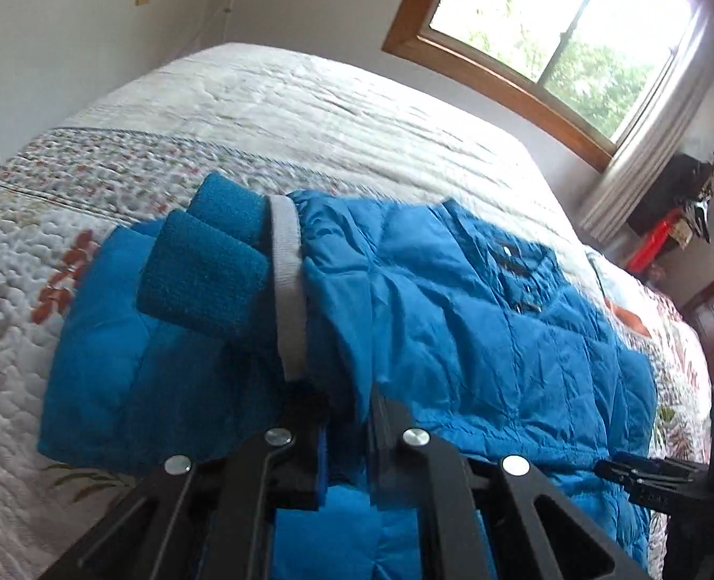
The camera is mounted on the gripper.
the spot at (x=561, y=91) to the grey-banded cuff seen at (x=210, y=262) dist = 2.021 m.
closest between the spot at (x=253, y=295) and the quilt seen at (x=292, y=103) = The spot at (x=253, y=295).
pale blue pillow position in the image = Not visible.
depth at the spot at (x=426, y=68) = 1.300 m.
